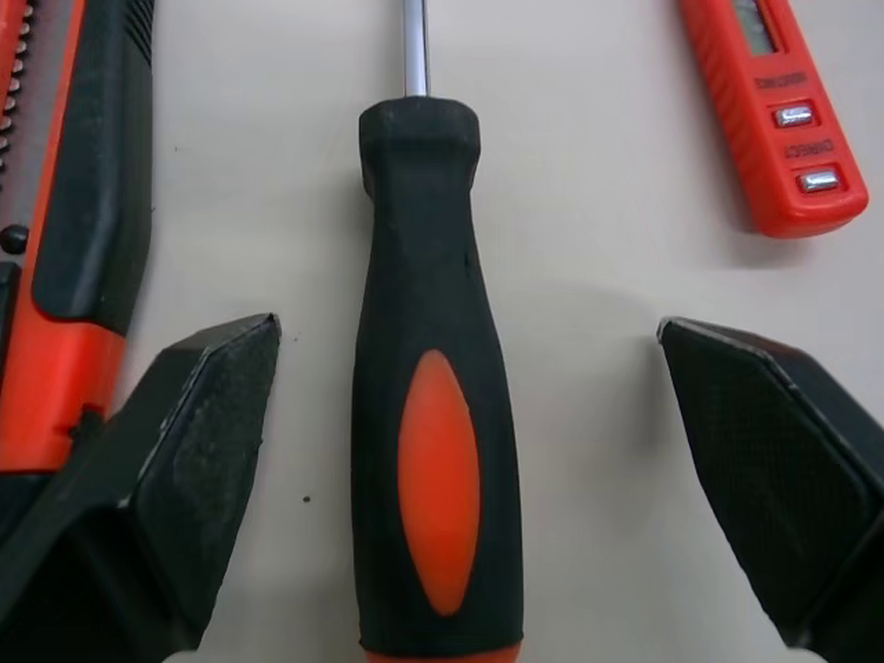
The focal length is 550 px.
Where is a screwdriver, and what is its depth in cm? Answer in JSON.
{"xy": [437, 416], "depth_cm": 8.0}
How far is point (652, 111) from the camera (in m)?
0.123
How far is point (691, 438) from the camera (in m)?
0.088
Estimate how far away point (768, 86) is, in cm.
11.1
